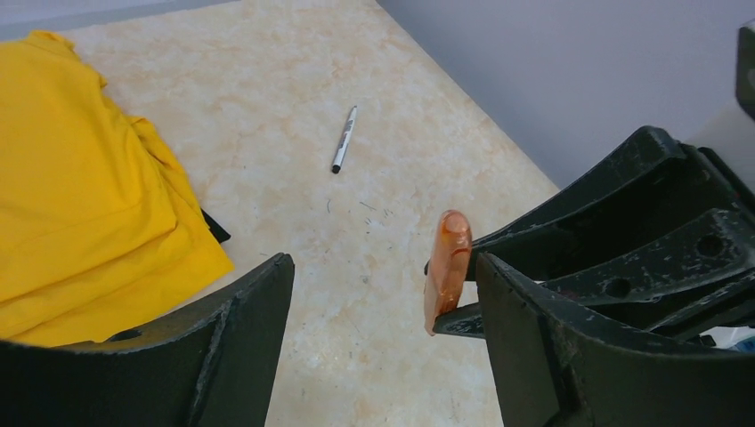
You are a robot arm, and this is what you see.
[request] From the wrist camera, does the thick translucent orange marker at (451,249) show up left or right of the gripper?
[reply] Right.
